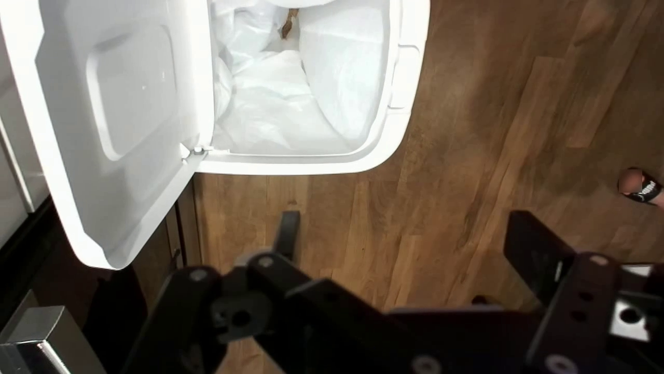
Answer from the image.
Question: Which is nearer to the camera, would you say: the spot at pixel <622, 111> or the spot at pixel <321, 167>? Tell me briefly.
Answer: That's the spot at pixel <321, 167>.

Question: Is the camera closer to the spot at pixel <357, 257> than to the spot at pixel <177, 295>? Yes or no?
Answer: no

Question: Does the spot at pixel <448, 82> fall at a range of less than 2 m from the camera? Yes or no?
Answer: yes

